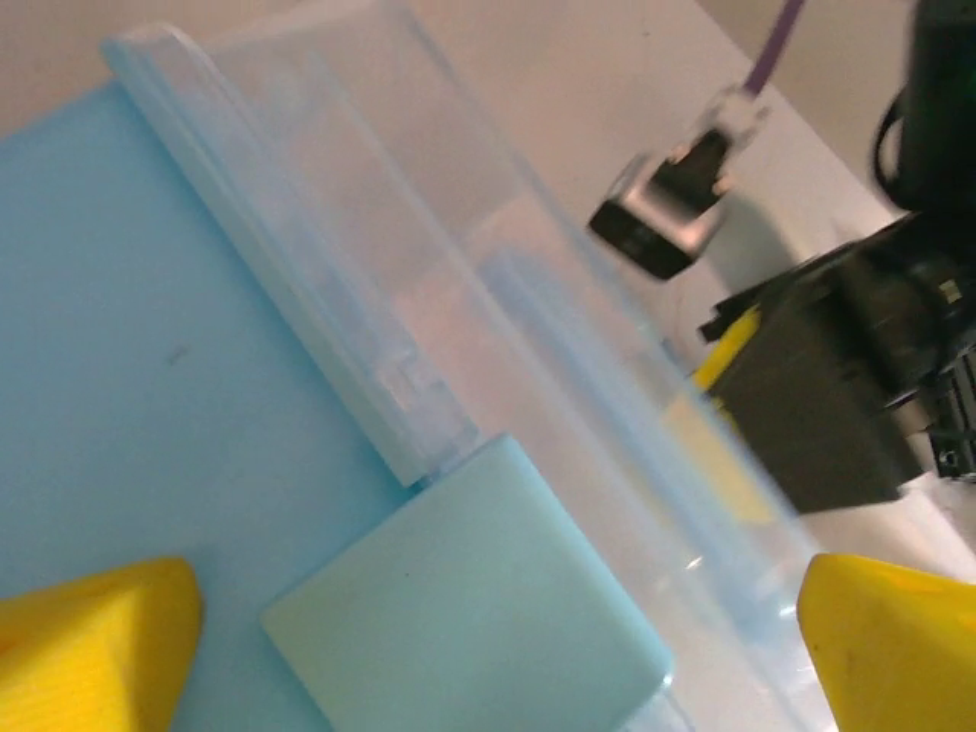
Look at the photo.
What is the fingertip distance to the light-blue latch block seen at [458, 610]? A rough figure will do. Spell it out. Don't guess: give "unknown" if it isn't shown. Answer: thirteen millimetres
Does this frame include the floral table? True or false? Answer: false
